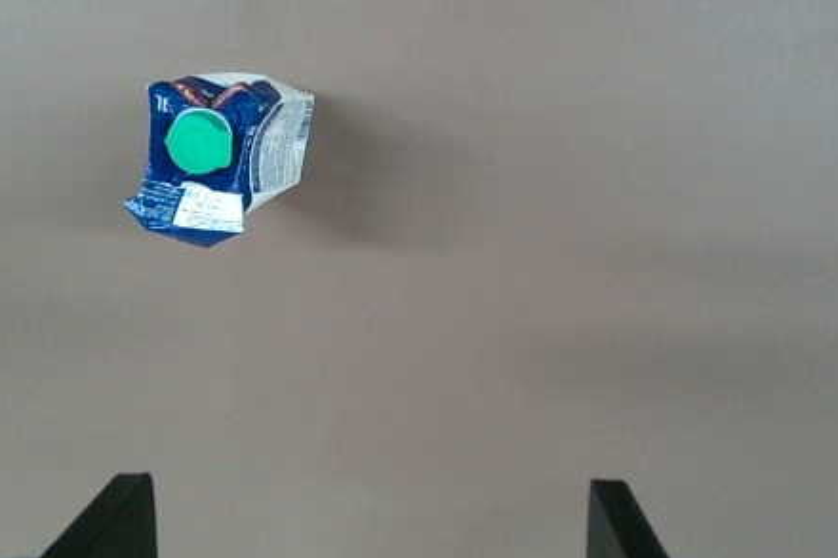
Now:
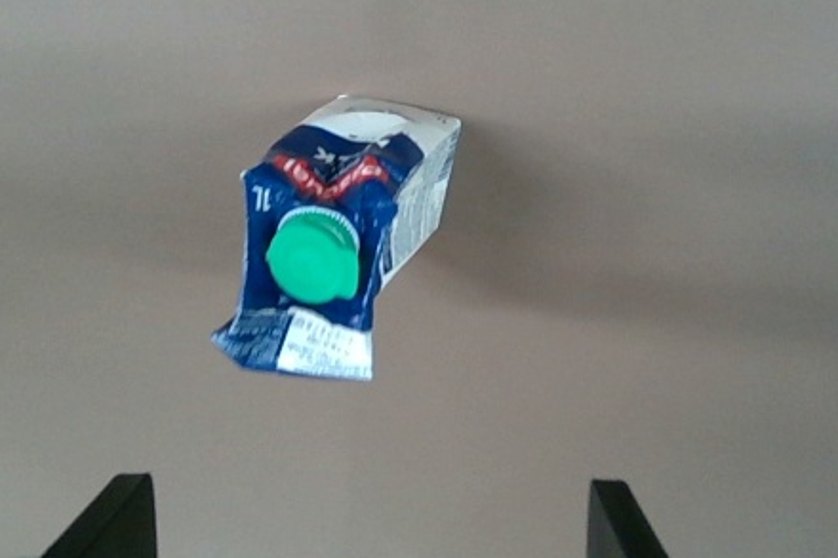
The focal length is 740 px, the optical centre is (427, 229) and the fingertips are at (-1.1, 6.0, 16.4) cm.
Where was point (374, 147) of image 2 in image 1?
[243, 83]
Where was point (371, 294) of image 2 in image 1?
[240, 171]
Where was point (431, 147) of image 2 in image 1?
[288, 98]
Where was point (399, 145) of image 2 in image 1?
[262, 86]
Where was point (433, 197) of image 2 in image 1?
[293, 152]
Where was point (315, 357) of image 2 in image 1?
[201, 216]
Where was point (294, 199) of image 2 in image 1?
[185, 103]
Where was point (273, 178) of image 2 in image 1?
[169, 91]
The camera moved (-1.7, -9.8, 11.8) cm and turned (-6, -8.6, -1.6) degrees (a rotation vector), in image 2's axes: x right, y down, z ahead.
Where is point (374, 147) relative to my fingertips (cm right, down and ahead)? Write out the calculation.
Match in image 1: (243, 83)
Lens distortion: small
Without the rotation = (243, 83) rotated by (6, 8.6, 1.6) degrees = (360, 2)
Shift in y = 2 - 147 = -145 px
Pixels from centre = 2 - 229 = -227 px
Depth = (focal length · move down - pixels from centre · move ahead) / shift = (740 · (-9.8) - (-227) · 11.8) / (-145) = (-7252 - (-2678.6)) / (-145) = -4573.4 / (-145) = 31.5 cm
Right of the camera = (x - centre x) · depth / focal length = (374 - 427) · 31.5 / 740 = -2.3 cm
Down from the camera = (y - centre y) · depth / focal length = (147 - 229) · 31.5 / 740 = -3.5 cm
From the fingertips = (right, down, depth) - fingertips = (-2.3, -3.5, 31.5) - (-1.1, 6.0, 16.4) = (-1.2, -9.5, 15.1) cm
Would the fingertips close on that exact spot? no
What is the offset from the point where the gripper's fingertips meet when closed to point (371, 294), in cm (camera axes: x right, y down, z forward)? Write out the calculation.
Match in image 1: (240, 171)
Lens distortion: small
Without the rotation = (240, 171) rotated by (6, 8.6, 1.6) degrees = (356, 91)
Shift in y = 91 - 294 = -203 px
Pixels from centre = 91 - 229 = -138 px
Depth = (focal length · move down - pixels from centre · move ahead) / shift = (740 · (-9.8) - (-138) · 11.8) / (-203) = (-7252 - (-1628.4)) / (-203) = -5623.6 / (-203) = 27.7 cm
Right of the camera = (x - centre x) · depth / focal length = (371 - 427) · 27.7 / 740 = -2.1 cm
Down from the camera = (y - centre y) · depth / focal length = (294 - 229) · 27.7 / 740 = 2.4 cm
From the fingertips = (right, down, depth) - fingertips = (-2.1, 2.4, 27.7) - (-1.1, 6.0, 16.4) = (-1.0, -3.6, 11.3) cm
Would the fingertips close on that exact spot? no
